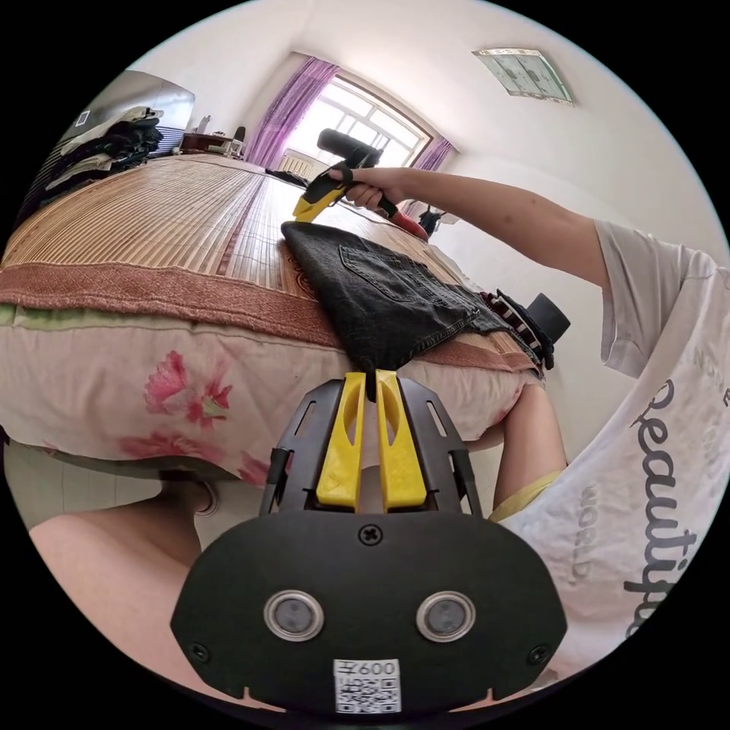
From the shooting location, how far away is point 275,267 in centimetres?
31.3

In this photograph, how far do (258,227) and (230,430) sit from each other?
440 millimetres

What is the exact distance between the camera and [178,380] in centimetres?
16.7

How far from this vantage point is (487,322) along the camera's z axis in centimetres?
84.2

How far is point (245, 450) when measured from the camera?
23.5 cm

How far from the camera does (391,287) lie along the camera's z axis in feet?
1.32

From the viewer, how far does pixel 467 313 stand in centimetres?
54.4

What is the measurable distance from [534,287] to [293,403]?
450.9cm

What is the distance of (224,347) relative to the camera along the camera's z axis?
7.50 inches

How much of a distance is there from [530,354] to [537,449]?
72.5 centimetres

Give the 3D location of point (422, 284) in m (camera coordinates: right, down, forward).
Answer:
(0.145, -0.232, 0.536)

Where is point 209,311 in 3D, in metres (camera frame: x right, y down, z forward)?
(-0.166, -0.063, 0.184)

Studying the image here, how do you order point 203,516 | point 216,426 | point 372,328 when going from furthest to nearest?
point 203,516 → point 372,328 → point 216,426

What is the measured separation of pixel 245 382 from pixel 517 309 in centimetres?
147.2

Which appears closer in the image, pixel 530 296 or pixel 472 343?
pixel 472 343

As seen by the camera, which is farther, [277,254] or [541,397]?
[541,397]

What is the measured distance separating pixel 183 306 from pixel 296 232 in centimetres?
30.2

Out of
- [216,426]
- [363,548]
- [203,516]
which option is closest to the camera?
[363,548]

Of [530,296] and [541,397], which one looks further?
[530,296]

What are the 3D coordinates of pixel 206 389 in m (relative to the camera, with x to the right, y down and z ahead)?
(-0.167, 0.019, 0.185)

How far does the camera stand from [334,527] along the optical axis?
0.159 ft

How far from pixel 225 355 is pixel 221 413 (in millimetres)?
67

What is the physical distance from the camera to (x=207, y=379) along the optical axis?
181 mm
